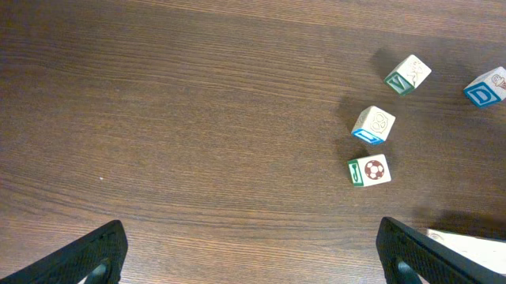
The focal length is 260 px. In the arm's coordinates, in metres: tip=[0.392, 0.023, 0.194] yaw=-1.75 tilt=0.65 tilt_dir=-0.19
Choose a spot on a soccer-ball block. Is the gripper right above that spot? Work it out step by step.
Soccer-ball block: at (369, 172)
Where the gripper would land: (250, 206)
Gap right in the picture ≈ 0.125 m
Gap up in the picture ≈ 0.037 m
Picture right, in the arm's axes = (cos(yaw), sin(yaw)) = (cos(-1.75), sin(-1.75)) = (-0.178, -0.984)
Picture up, in the arm's axes = (-sin(yaw), cos(yaw)) = (0.984, -0.178)
Move = gap right · picture right + gap up · picture up = 0.125 · (-0.178, -0.984) + 0.037 · (0.984, -0.178) = (0.014, -0.130) m
Target = tip + move = (0.392, 0.023) + (0.014, -0.130) = (0.406, -0.107) m
Distance to move = √(0.014² + (-0.130)²) = 0.131 m
Lined up (within 0.02 m)? 0.131 ≥ 0.02, so no
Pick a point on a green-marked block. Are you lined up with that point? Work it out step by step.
Green-marked block: at (396, 81)
Where the gripper would land: (250, 206)
Gap right in the picture ≈ 0.173 m
Gap up in the picture ≈ 0.147 m
Picture right, in the arm's axes = (cos(yaw), sin(yaw)) = (cos(-1.75), sin(-1.75)) = (-0.178, -0.984)
Picture up, in the arm's axes = (-sin(yaw), cos(yaw)) = (0.984, -0.178)
Move = gap right · picture right + gap up · picture up = 0.173 · (-0.178, -0.984) + 0.147 · (0.984, -0.178) = (0.114, -0.196) m
Target = tip + move = (0.392, 0.023) + (0.114, -0.196) = (0.506, -0.173) m
Distance to move = √(0.114² + (-0.196)²) = 0.227 m
Lined up (within 0.02 m)? 0.227 ≥ 0.02, so no
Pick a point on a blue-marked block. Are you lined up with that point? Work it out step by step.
Blue-marked block: at (480, 94)
Where the gripper would land: (250, 206)
Gap right in the picture ≈ 0.274 m
Gap up in the picture ≈ 0.133 m
Picture right, in the arm's axes = (cos(yaw), sin(yaw)) = (cos(-1.75), sin(-1.75)) = (-0.178, -0.984)
Picture up, in the arm's axes = (-sin(yaw), cos(yaw)) = (0.984, -0.178)
Move = gap right · picture right + gap up · picture up = 0.274 · (-0.178, -0.984) + 0.133 · (0.984, -0.178) = (0.082, -0.293) m
Target = tip + move = (0.392, 0.023) + (0.082, -0.293) = (0.474, -0.270) m
Distance to move = √(0.082² + (-0.293)²) = 0.304 m
Lined up (within 0.02 m)? 0.304 ≥ 0.02, so no
